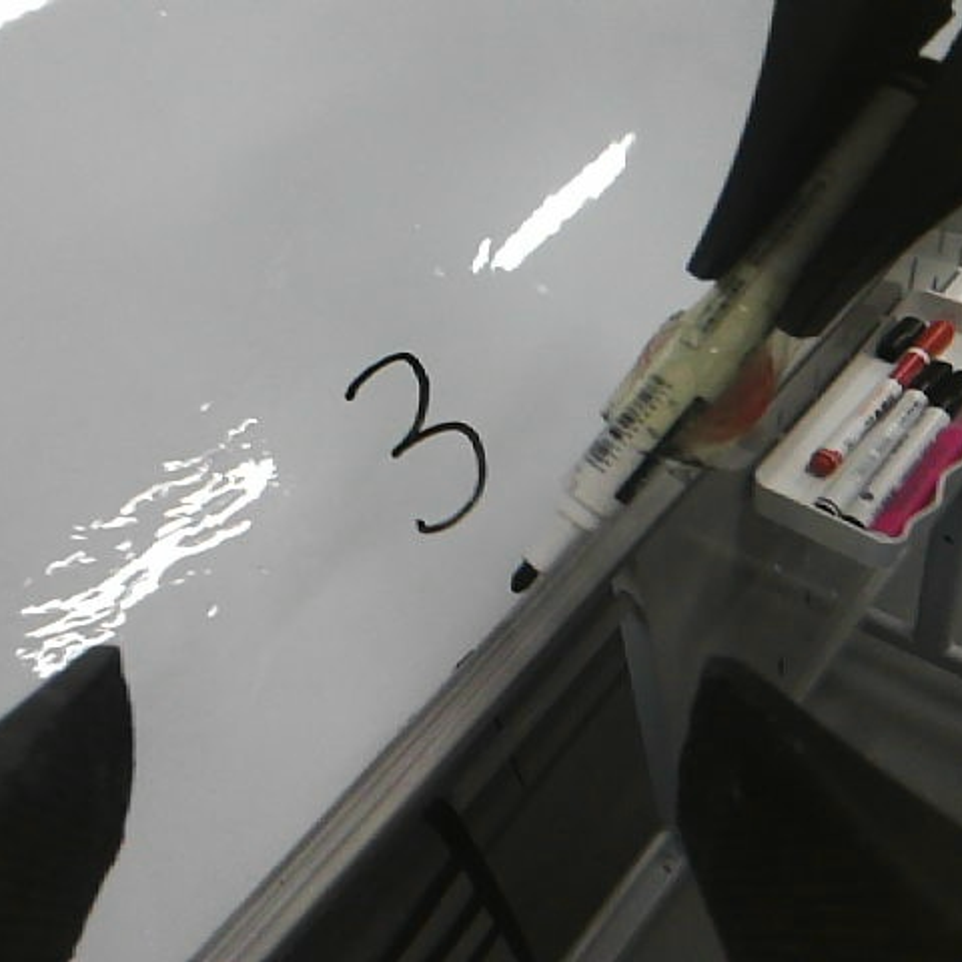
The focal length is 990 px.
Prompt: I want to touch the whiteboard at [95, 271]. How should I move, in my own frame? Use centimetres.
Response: left by 9.7 cm, then up by 1.2 cm, then forward by 21.8 cm

